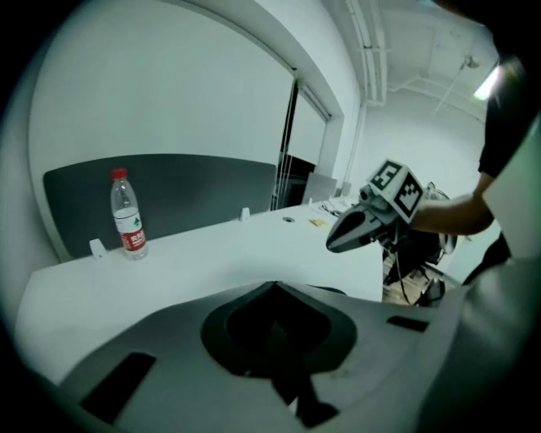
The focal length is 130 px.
### Please report the distance between the lens and pixel (x=242, y=127). (Unit: inches) Digits only.
22.0

### Report the depth difference of pixel (x=339, y=262) with respect to pixel (x=370, y=205). (Unit: inches) Digits only.
8.5

### How long would a straight line from pixel (x=242, y=127) to pixel (x=369, y=218) be? (Unit: inches) Digits only.
26.5

### What's the depth of pixel (x=369, y=218) in this frame? (Unit: inches) Digits only.
7.3

